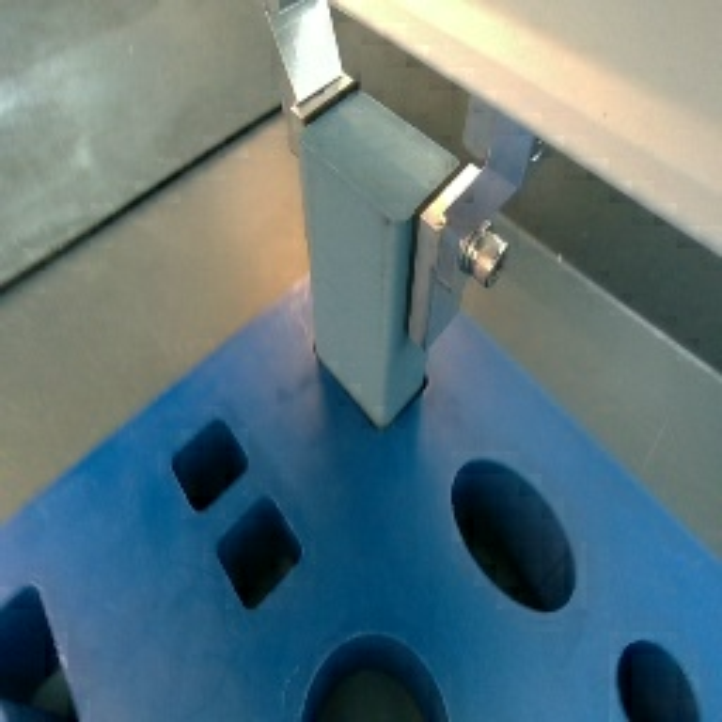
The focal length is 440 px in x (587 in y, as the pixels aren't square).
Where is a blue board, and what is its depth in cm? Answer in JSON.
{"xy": [249, 542], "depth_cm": 16.2}
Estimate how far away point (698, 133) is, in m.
0.062
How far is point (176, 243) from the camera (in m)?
0.289
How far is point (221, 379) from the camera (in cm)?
17.8
